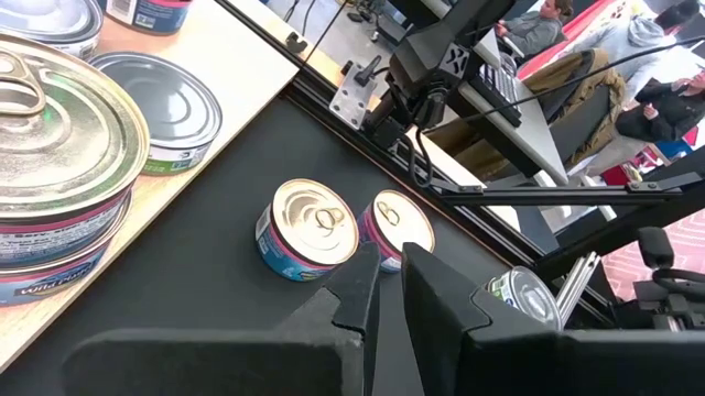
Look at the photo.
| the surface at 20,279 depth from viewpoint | 14.3 centimeters. |
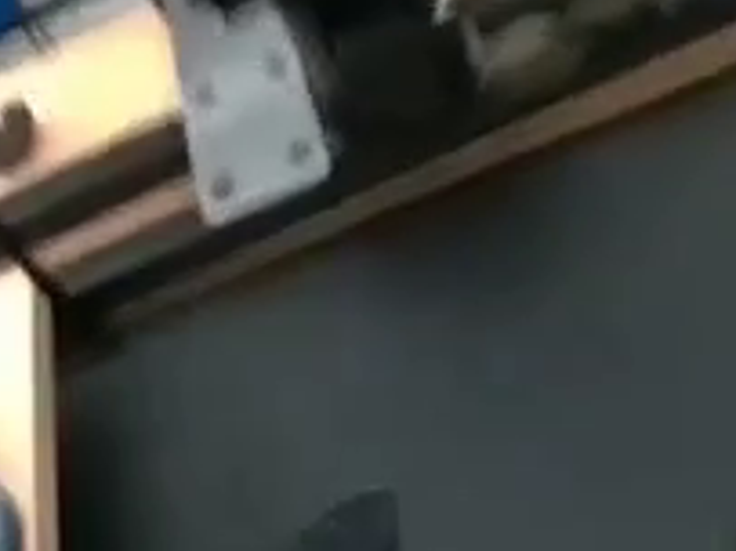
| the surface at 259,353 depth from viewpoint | 40.9 centimeters. |
